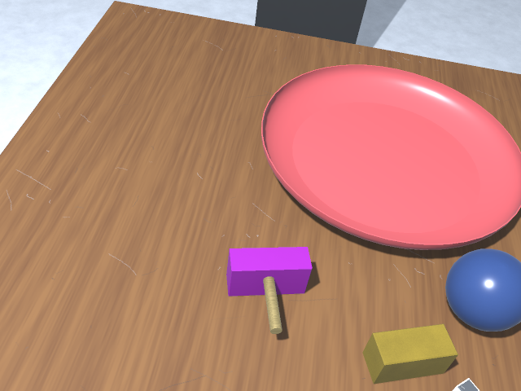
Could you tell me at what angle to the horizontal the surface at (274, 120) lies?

34°

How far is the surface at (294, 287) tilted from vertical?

0°

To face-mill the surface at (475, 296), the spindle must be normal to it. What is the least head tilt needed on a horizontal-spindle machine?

27°

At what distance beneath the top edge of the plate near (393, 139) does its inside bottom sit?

1.1 in

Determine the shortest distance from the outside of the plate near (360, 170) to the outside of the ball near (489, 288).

0.7 in

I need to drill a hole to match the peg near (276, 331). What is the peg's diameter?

0.4 in

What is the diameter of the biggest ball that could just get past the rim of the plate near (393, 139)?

10.8 in

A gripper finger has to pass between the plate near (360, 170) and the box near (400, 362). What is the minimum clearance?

3.0 in

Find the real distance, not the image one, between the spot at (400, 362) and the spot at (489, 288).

3.6 in

